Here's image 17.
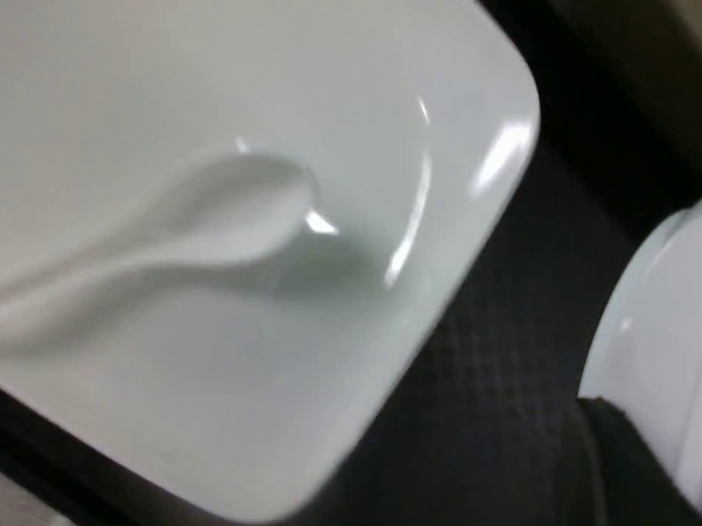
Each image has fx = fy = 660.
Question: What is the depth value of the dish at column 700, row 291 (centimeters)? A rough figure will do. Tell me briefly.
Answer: Approximately 10 centimetres.

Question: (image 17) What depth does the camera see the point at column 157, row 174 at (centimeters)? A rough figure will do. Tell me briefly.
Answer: Roughly 28 centimetres from the viewpoint.

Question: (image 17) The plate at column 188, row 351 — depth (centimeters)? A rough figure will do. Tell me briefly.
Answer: Around 28 centimetres.

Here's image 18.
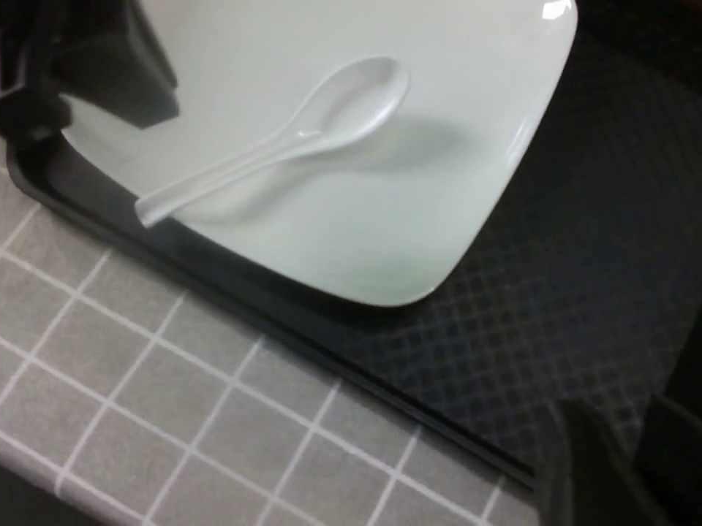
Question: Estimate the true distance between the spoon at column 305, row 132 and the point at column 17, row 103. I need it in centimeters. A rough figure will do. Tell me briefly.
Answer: I get 19 centimetres.

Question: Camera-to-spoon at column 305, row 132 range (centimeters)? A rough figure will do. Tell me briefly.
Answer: 38 centimetres.

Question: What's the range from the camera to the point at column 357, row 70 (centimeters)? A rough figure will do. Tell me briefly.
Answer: Somewhere near 37 centimetres.

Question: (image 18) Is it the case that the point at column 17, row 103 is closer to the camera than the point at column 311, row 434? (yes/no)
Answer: Yes.

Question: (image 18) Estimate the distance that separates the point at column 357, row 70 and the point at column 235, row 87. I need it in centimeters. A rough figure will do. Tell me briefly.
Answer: Estimated: 8 centimetres.

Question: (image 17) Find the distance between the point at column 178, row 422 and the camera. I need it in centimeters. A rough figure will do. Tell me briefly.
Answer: Approximately 28 centimetres.

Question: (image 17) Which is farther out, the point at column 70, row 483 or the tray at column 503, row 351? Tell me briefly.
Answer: The tray at column 503, row 351, by depth.

